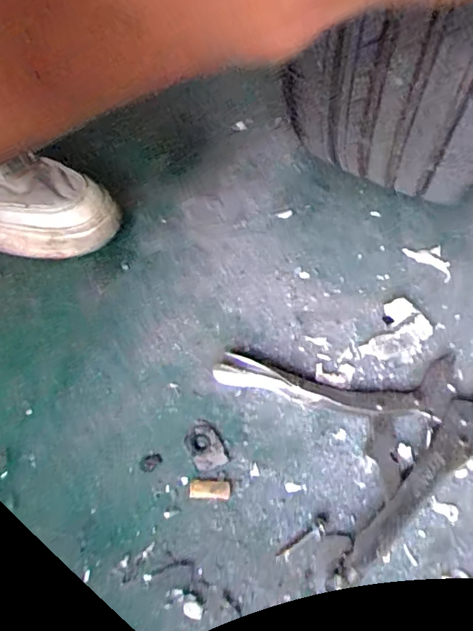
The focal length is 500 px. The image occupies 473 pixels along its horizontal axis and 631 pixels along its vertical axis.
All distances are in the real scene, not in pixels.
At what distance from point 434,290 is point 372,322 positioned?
0.270 feet

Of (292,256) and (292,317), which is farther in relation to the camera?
(292,256)

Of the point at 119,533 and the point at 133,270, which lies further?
the point at 133,270

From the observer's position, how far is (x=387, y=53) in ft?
1.023

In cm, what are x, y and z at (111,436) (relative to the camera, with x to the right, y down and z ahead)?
(-8.8, 8.5, 35.6)

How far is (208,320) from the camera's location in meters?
0.427

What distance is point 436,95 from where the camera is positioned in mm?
321

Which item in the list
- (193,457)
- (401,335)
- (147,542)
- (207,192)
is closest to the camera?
(147,542)

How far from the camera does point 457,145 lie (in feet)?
1.150

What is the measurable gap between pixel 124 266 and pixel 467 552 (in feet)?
1.141

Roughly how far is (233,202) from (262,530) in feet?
1.122

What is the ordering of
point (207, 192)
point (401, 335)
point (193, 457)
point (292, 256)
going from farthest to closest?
1. point (207, 192)
2. point (292, 256)
3. point (401, 335)
4. point (193, 457)

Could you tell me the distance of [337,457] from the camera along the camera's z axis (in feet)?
1.156

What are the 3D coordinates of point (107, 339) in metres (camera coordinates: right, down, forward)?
(-0.105, 0.020, 0.409)

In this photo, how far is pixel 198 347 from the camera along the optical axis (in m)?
0.408

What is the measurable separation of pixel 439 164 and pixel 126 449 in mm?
312

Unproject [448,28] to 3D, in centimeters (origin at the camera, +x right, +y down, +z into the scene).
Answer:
(11.8, -16.0, 28.0)

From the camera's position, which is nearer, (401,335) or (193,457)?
(193,457)

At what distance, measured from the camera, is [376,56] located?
31.6 centimetres

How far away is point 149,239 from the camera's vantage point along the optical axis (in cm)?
48.8

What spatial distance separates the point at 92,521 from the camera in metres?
0.314

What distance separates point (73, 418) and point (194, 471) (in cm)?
9.7
